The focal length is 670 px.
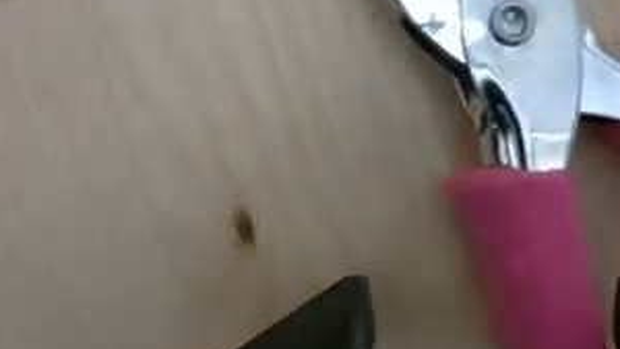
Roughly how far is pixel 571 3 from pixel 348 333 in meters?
0.054

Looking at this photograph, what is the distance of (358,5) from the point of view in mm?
102

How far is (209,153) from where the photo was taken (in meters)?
0.103

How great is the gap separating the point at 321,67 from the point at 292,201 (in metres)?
0.021

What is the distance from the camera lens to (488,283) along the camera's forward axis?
94mm

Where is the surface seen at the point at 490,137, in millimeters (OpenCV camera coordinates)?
(25, -5, 91)

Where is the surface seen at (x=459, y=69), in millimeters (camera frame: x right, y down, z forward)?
(21, -15, 91)

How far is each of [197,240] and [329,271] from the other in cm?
2.0

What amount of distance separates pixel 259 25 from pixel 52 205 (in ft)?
0.130

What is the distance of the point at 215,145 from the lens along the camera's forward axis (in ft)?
0.338

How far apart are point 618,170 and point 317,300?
52mm

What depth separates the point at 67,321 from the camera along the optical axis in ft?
0.342

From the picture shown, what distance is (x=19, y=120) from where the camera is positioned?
4.09 inches

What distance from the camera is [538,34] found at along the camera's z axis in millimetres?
88

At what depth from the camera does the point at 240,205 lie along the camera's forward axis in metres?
0.103

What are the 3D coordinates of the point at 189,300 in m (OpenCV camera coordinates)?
(-0.017, 0.019, 0.104)

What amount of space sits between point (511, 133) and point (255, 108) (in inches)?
1.50

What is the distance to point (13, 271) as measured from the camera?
0.104 metres
